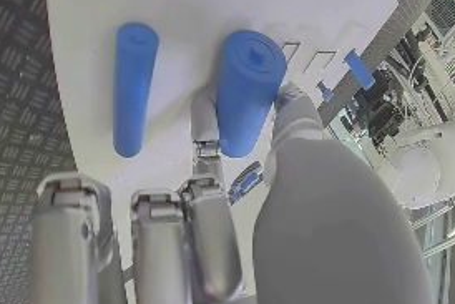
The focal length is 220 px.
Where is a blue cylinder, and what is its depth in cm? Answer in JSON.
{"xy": [135, 45], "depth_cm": 6.2}
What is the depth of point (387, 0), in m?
0.222
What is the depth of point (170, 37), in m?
0.085
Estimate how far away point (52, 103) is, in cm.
6.5
